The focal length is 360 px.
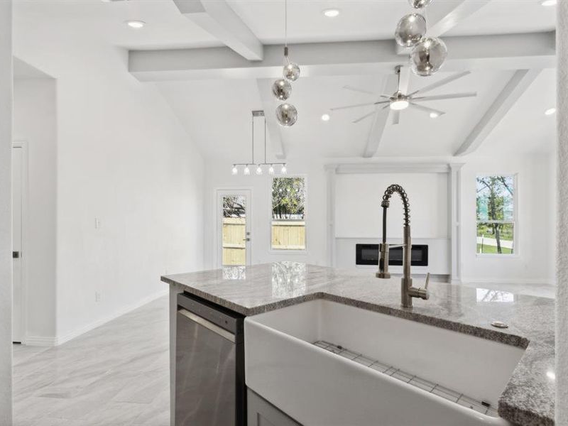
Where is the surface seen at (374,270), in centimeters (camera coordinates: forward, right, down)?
(737, 186, 118)

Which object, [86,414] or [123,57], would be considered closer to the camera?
[86,414]

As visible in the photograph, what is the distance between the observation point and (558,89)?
59cm

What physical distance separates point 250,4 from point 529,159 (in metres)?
6.47

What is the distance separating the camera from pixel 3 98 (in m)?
2.02

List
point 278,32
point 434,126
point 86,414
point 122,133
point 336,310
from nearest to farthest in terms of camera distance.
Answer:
point 336,310
point 86,414
point 278,32
point 122,133
point 434,126

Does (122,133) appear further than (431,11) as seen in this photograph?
Yes

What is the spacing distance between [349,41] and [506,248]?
218 inches

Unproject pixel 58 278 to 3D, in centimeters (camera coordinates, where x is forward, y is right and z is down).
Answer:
(354, -219, 64)

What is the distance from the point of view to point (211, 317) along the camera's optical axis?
162cm

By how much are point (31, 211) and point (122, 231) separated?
1.18m

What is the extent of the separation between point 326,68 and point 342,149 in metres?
3.07

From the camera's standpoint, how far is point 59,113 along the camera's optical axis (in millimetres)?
3550

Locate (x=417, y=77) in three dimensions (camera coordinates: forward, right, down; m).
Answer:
(4.92, 1.83, -1.87)

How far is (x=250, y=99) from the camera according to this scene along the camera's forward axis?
5.88 metres

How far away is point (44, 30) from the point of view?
335cm

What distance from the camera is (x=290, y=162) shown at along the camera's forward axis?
769 cm

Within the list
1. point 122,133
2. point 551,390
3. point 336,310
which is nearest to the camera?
point 551,390

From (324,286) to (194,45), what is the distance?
3625 mm

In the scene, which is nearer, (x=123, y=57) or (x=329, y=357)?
(x=329, y=357)

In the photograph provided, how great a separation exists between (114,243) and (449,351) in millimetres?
4179

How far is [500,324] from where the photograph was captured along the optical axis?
1.20m

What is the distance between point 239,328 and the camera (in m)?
1.44
